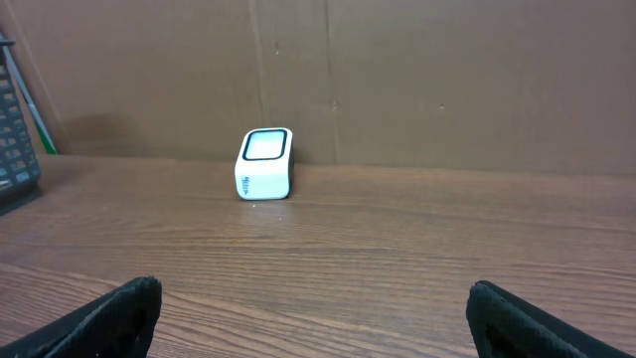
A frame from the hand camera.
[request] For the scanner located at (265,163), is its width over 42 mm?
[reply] Yes.
